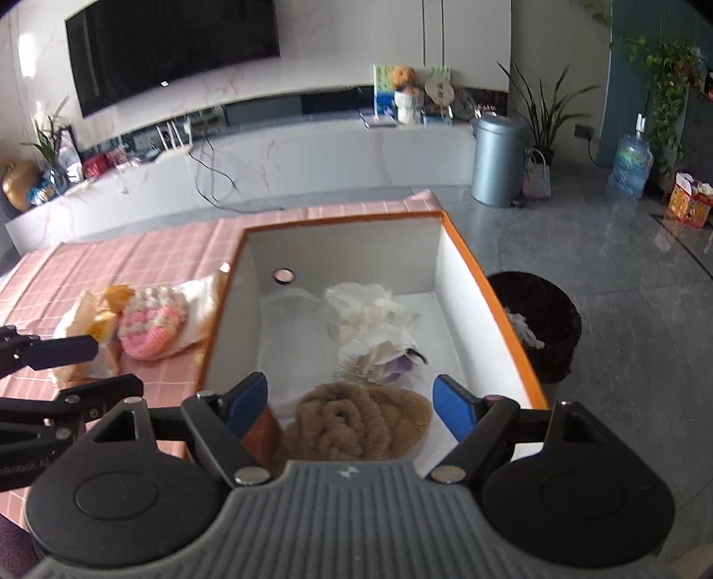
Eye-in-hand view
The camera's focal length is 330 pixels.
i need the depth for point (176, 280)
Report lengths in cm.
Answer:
Point (176, 280) sits about 48.0 cm away.
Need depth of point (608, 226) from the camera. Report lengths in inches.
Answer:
52.2 in or so.
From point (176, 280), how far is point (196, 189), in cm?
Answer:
That's roughly 128.9 cm.
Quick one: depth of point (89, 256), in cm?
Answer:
It's about 58.2 cm away.
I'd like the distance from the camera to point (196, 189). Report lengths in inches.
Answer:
That's 60.1 in.
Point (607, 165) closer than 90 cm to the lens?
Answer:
No
